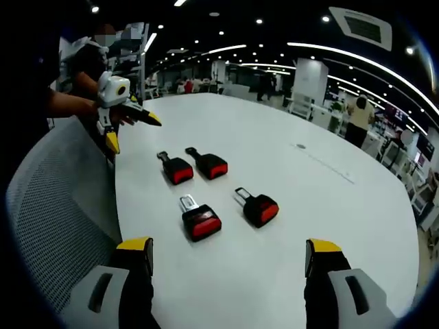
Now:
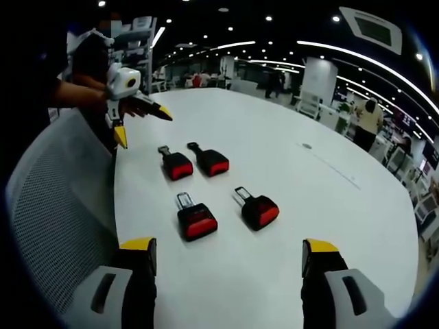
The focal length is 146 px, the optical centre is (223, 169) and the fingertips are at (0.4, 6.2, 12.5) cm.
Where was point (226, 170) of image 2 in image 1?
[225, 172]
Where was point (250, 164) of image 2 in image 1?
[247, 166]
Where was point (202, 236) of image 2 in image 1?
[207, 235]
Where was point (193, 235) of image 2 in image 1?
[199, 235]
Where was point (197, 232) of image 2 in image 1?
[202, 232]
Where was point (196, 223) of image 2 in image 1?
[201, 224]
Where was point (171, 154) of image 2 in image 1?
[171, 159]
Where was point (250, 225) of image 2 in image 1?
[252, 223]
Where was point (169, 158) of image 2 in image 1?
[170, 163]
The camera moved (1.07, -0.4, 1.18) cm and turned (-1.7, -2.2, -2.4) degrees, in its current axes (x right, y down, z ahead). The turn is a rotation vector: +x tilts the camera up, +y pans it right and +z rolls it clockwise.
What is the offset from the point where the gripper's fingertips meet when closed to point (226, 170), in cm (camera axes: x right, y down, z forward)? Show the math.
In image 1: (225, 172)
Lens distortion: small
Corrected for the turn = (225, 172) rotated by (1.7, 2.2, 2.4) degrees = (231, 168)
Disparity in x = 231 - 226 = 5 px, too small to triangulate
Estimated depth ≈ 32.5 cm
Right of the camera = (x - centre x) · depth / focal length = (226 - 223) · 32.5 / 146 = 0.7 cm
Down from the camera = (y - centre y) · depth / focal length = (170 - 169) · 32.5 / 146 = 0.2 cm
Offset = (right, down, depth) - fingertips = (0.7, 0.2, 32.5) - (0.4, 6.2, 12.5) = (0.3, -6.0, 20.0) cm
Between the fingers? no
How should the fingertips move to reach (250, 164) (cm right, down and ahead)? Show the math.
In image 1: (247, 166)
Lens distortion: small
Corrected for the turn = (247, 166) rotated by (1.7, 2.2, 2.4) degrees = (253, 163)
Disparity in x = 253 - 250 = 3 px, too small to triangulate
Estimated depth ≈ 36.3 cm
Right of the camera = (x - centre x) · depth / focal length = (250 - 223) · 36.3 / 146 = 6.7 cm
Down from the camera = (y - centre y) · depth / focal length = (164 - 169) · 36.3 / 146 = -1.2 cm
Offset = (right, down, depth) - fingertips = (6.7, -1.2, 36.3) - (0.4, 6.2, 12.5) = (6.3, -7.4, 23.8) cm
Between the fingers? no
